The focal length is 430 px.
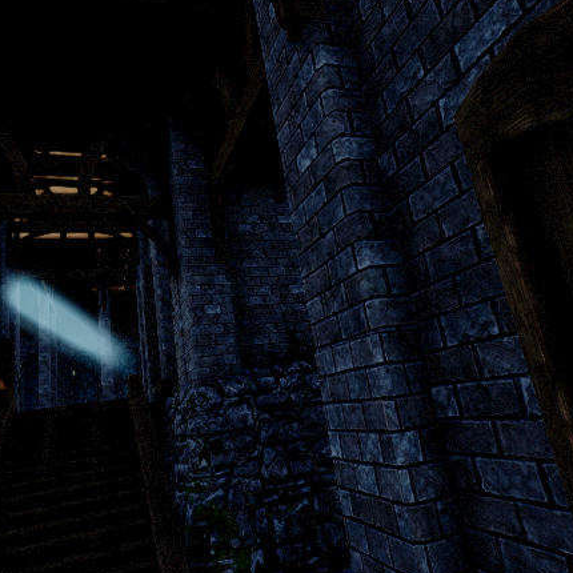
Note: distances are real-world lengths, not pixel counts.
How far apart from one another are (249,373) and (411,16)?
6099mm

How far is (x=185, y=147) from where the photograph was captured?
8.41 m

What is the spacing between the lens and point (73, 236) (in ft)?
66.2

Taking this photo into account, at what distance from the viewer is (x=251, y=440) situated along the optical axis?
6.94 m

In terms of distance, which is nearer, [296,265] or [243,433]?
[243,433]

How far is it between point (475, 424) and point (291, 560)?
5524 millimetres

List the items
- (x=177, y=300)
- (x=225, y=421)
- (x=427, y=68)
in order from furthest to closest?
(x=177, y=300) > (x=225, y=421) > (x=427, y=68)

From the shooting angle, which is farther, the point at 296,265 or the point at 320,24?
the point at 296,265

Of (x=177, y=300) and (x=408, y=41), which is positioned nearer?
(x=408, y=41)

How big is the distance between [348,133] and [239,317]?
5.61 metres

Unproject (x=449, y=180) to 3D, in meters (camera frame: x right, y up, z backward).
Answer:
(0.86, 0.57, -2.40)

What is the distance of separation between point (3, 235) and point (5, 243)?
381 millimetres

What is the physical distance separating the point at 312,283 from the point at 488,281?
1.31 meters

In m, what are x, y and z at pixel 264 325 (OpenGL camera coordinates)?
(-0.46, -0.77, -8.27)

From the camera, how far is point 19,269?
50.3 ft

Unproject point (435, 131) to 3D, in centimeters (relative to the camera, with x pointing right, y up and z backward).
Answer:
(81, 86, -247)

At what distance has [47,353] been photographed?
2074 centimetres

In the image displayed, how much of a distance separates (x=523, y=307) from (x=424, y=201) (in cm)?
145

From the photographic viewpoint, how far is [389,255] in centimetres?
274

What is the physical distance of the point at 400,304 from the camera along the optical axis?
2658mm

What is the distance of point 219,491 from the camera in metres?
6.44

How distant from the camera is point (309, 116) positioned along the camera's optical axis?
317cm

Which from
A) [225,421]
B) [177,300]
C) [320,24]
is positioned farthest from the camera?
[177,300]
